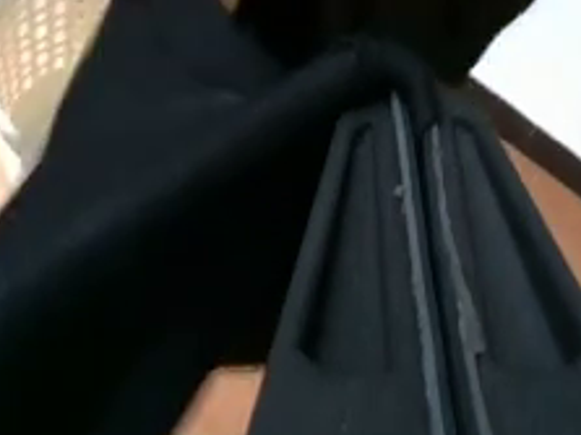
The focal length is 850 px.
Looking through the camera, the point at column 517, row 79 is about 1.58 m away.
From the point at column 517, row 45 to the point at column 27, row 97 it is 0.86 m.
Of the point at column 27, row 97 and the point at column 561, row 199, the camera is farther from the point at column 561, row 199.
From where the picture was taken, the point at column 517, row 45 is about 1.52 m away.
